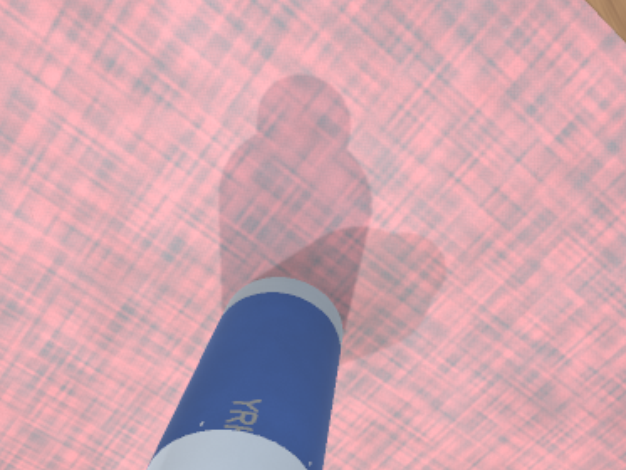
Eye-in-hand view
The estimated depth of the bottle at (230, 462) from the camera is 0.194 meters.
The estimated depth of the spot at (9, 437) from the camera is 0.358 meters.
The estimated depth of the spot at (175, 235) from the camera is 0.303 meters.
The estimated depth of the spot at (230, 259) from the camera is 0.304 meters.
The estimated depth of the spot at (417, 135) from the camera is 0.271 meters.
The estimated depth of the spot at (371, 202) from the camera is 0.285 meters.
